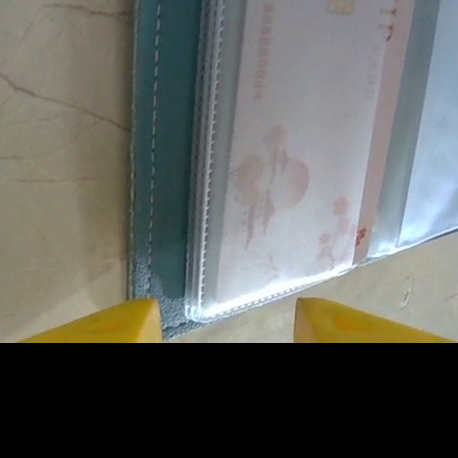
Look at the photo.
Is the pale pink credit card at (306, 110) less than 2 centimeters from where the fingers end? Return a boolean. false
